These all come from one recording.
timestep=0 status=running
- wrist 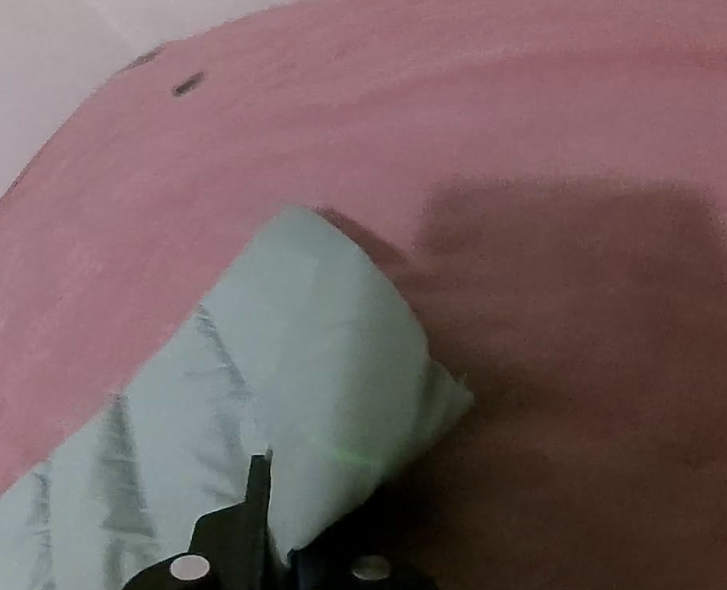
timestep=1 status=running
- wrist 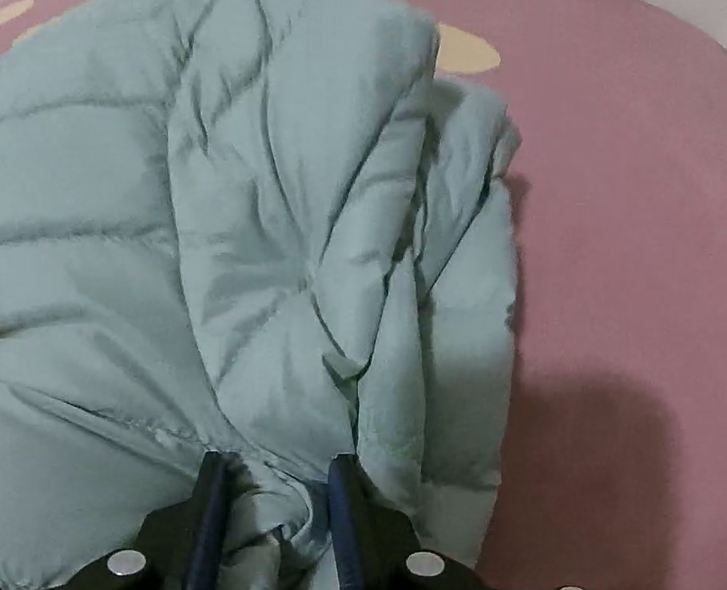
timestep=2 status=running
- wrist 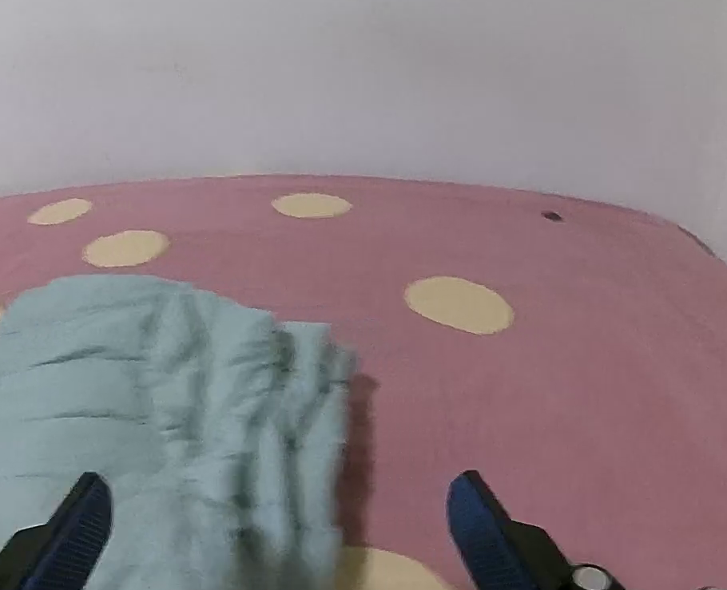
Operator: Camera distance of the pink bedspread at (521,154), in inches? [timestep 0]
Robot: 7.2 inches.
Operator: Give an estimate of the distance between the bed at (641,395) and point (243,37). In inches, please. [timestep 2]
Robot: 29.1 inches.
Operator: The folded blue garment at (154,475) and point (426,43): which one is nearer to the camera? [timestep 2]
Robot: The folded blue garment at (154,475).
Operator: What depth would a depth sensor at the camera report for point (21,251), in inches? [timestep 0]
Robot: 16.2 inches.
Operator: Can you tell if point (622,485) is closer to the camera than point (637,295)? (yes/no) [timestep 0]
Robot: Yes.
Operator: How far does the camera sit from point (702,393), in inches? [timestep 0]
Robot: 4.2 inches.
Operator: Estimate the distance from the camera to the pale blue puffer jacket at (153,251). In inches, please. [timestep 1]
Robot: 4.3 inches.
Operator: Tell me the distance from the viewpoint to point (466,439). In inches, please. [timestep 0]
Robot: 5.0 inches.
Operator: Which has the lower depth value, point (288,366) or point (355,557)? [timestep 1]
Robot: Point (355,557).
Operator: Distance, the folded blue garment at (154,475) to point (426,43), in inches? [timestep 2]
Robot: 29.9 inches.
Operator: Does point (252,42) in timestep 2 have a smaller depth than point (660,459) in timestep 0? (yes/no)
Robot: No.
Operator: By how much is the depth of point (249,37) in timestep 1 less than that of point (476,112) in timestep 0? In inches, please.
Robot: 3.3 inches.
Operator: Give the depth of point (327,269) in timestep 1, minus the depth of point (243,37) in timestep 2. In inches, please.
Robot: -23.6 inches.
